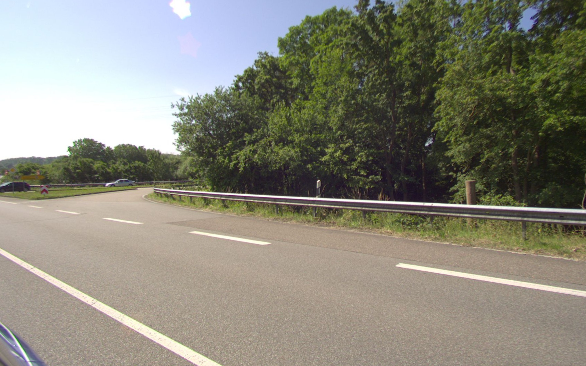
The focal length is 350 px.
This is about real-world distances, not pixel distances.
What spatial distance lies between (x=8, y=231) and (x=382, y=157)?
20.3 meters

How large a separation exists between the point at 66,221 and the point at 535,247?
1451cm

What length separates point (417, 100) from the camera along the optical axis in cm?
2447

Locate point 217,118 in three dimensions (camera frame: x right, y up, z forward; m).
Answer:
(-6.24, 5.23, 28.56)

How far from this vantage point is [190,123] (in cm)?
3040

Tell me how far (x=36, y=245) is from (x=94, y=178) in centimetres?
7244

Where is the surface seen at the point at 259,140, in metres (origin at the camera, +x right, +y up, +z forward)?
(-2.60, 3.24, 26.88)

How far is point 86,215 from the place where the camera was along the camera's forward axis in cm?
1519

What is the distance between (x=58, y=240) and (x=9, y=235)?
83.5 inches

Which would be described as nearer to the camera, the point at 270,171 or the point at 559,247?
the point at 559,247

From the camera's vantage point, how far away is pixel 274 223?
1128 centimetres

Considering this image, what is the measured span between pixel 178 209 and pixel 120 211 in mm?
2739

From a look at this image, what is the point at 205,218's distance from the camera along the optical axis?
13247 mm

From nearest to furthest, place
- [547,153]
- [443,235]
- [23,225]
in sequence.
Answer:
[443,235] → [23,225] → [547,153]

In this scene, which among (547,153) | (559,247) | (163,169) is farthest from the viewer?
(163,169)

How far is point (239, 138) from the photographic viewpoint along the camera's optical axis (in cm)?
2759

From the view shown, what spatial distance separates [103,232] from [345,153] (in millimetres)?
20958

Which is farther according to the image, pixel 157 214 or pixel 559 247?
pixel 157 214

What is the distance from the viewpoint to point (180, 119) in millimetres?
27875

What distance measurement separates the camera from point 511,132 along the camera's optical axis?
19428mm

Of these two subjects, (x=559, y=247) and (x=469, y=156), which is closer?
(x=559, y=247)

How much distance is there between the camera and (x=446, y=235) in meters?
7.84

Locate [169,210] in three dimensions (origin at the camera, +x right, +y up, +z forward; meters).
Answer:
(-6.00, -1.29, 16.91)
